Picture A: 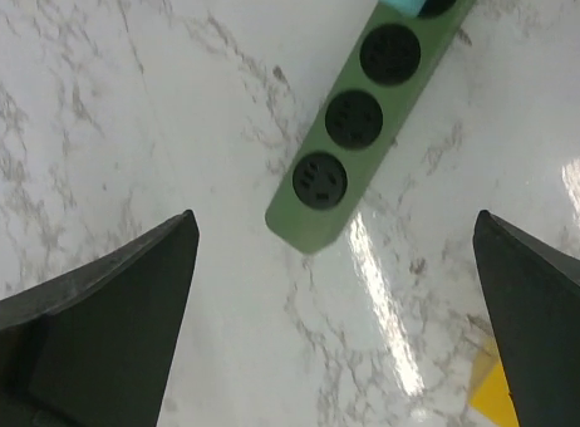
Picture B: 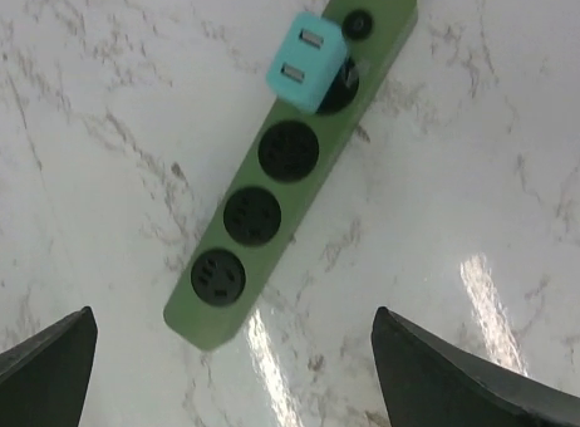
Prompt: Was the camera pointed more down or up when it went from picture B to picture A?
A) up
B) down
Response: B) down

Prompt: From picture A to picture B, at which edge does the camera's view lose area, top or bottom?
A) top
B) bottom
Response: B) bottom

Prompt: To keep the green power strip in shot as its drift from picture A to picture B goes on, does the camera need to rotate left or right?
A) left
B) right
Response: A) left

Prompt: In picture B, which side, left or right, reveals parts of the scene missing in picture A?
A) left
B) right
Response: B) right

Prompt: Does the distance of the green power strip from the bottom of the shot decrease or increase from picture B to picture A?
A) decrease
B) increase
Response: B) increase

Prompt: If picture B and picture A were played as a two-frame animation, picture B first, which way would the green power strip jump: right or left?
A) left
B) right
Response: B) right

